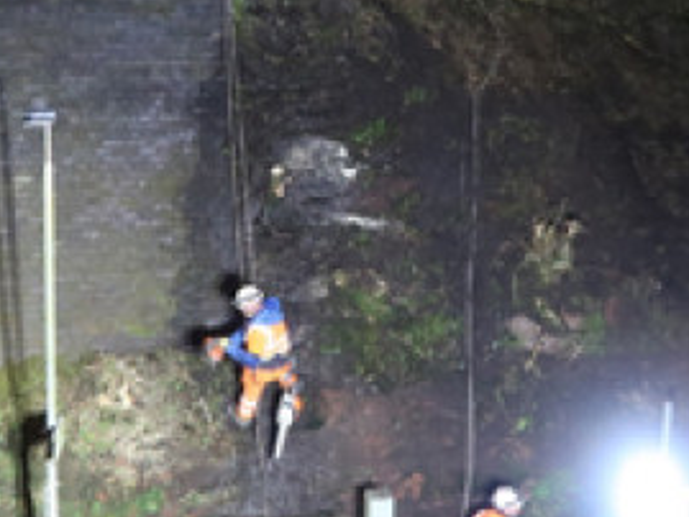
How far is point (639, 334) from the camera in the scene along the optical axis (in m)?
13.1

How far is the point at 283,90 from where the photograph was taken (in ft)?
45.5

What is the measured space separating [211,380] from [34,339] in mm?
1843

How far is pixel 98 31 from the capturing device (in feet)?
44.4

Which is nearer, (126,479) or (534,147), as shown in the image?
(126,479)

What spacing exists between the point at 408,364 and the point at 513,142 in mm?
3116

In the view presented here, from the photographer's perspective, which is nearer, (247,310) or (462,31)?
(247,310)

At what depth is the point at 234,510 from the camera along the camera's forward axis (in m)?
11.8

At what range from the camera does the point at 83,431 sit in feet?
39.5

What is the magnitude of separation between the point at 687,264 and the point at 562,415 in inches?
96.6

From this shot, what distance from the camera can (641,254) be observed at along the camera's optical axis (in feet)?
44.6

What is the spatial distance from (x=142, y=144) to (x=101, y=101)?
666 millimetres

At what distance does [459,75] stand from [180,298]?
4350 millimetres

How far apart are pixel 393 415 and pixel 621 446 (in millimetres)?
2360

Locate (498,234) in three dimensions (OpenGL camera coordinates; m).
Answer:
(1.70, 0.27, -13.49)

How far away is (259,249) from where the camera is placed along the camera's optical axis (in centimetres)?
1307

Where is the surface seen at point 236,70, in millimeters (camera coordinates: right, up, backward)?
(-1220, 2134, -13796)

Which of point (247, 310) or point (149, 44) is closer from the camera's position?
point (247, 310)

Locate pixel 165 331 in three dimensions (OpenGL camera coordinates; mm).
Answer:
(-1856, -753, -12626)

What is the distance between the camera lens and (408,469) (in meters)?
12.2

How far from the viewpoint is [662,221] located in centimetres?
1387
